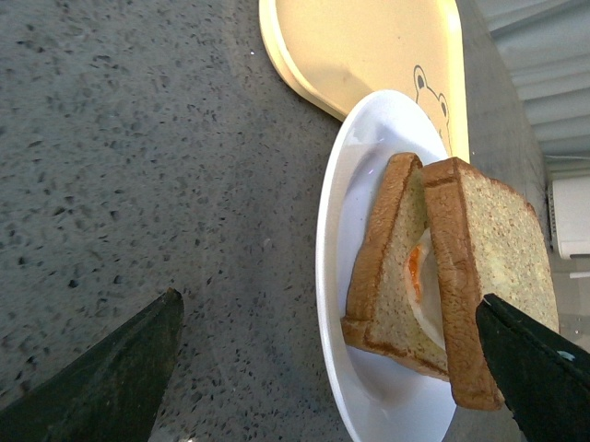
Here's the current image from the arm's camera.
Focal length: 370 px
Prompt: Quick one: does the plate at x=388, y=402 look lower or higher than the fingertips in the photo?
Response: In the photo, the plate at x=388, y=402 appears lower than the fingertips.

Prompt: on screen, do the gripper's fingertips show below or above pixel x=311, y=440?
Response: In the image, the gripper's fingertips are above pixel x=311, y=440.

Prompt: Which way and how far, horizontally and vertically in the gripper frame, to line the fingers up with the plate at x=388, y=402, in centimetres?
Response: To center the plate at x=388, y=402 on the tool axis, the gripper moves 4.0 cm to the right and 10.4 cm down.

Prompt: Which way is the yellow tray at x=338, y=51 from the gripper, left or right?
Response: The yellow tray at x=338, y=51? right.

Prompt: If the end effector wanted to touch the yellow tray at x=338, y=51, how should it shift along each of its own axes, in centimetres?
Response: You'd move 1.6 cm to the right, 5.1 cm up and 15.2 cm forward.

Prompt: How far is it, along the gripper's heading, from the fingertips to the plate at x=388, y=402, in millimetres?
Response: Something like 40 mm.

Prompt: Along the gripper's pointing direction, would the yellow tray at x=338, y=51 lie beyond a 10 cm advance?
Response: yes

